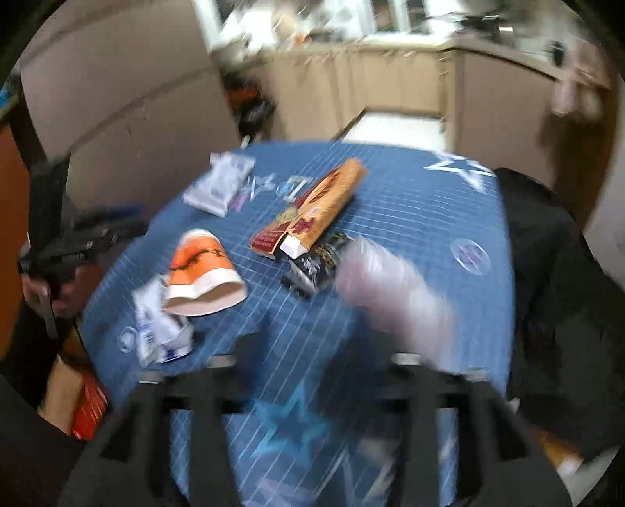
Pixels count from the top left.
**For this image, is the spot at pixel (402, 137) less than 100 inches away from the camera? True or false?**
True

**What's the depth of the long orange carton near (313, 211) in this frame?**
10.4 inches.

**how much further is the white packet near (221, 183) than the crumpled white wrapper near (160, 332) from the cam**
6.7 inches farther.

